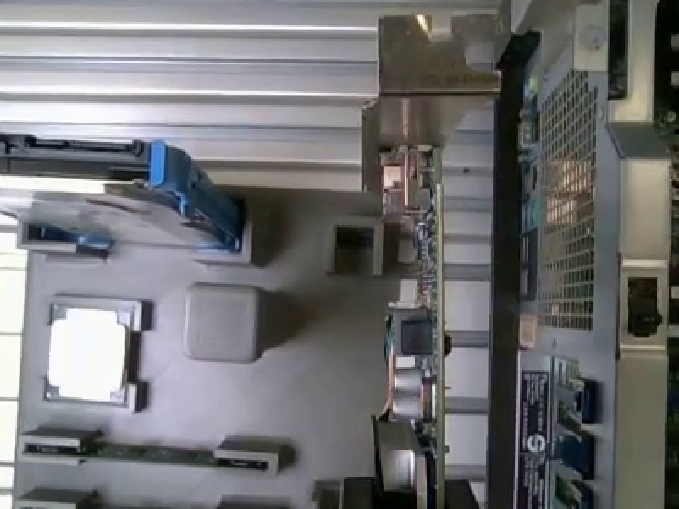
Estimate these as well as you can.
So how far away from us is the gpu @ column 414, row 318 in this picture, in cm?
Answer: 15.0
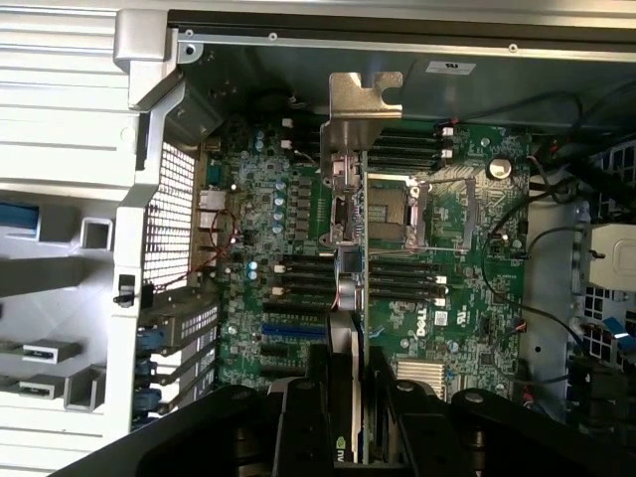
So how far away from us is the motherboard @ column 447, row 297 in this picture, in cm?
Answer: 36.3
